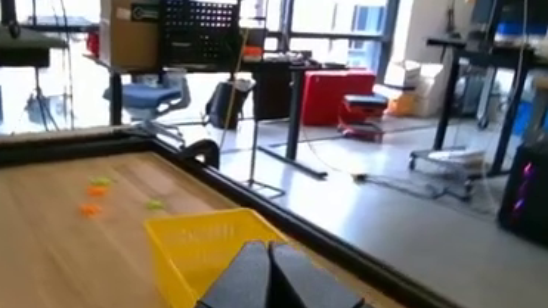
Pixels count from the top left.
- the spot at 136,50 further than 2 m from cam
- yes
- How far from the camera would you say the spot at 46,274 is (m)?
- ~0.42 m
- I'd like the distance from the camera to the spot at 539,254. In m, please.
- ~2.71 m
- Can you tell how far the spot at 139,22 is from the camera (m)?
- ~2.43 m
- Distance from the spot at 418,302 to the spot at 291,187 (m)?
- ~2.82 m
